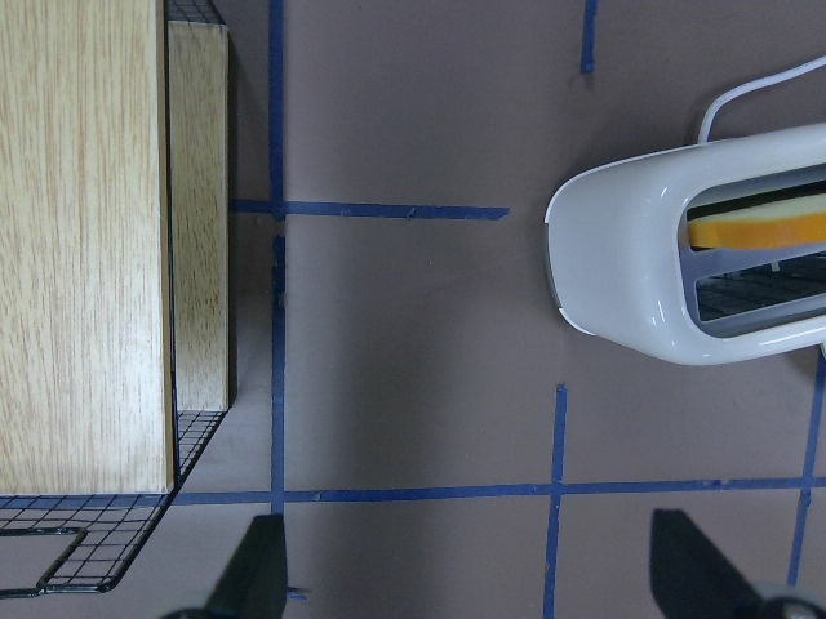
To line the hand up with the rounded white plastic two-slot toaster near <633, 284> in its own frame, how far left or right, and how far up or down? right 11.6 cm / up 5.3 cm
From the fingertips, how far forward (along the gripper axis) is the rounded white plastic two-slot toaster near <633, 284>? roughly 20.1 cm
